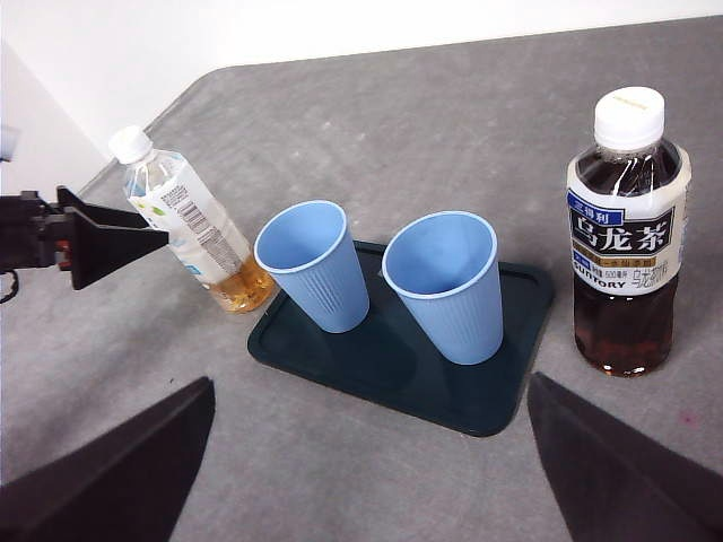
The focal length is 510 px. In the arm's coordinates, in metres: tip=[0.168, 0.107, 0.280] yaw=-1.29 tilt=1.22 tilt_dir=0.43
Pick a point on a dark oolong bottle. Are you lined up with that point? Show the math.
Dark oolong bottle: pixel (627, 237)
Going straight down, the gripper lands: below the image
Gap right in the image ≈ 0.100 m
Gap up in the image ≈ 0.138 m
Image right, in the arm's axes = (cos(yaw), sin(yaw)) = (cos(-1.29), sin(-1.29)) = (0.277, -0.961)
Image up, in the arm's axes = (-sin(yaw), cos(yaw)) = (0.961, 0.277)
Move = gap right × image right + gap up × image up = 0.100 × (0.277, -0.961) + 0.138 × (0.961, 0.277) = (0.160, -0.058) m
Target = tip + move = (0.168, 0.107) + (0.160, -0.058) = (0.328, 0.049) m
Distance to move = √(0.160² + (-0.058)²) = 0.170 m
Lined up (within 0.02 m)? 0.170 ≥ 0.02, so no
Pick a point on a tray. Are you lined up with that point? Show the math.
Tray: pixel (395, 363)
Going straight down, the gripper lands: below the image
Gap right in the image ≈ -0.073 m
Gap up in the image ≈ 0.193 m
Image right, in the arm's axes = (cos(yaw), sin(yaw)) = (cos(-1.29), sin(-1.29)) = (0.277, -0.961)
Image up, in the arm's axes = (-sin(yaw), cos(yaw)) = (0.961, 0.277)
Move = gap right × image right + gap up × image up = -0.073 × (0.277, -0.961) + 0.193 × (0.961, 0.277) = (0.165, 0.124) m
Target = tip + move = (0.168, 0.107) + (0.165, 0.124) = (0.333, 0.231) m
Distance to move = √(0.165² + 0.124²) = 0.206 m
Lined up (within 0.02 m)? 0.206 ≥ 0.02, so no
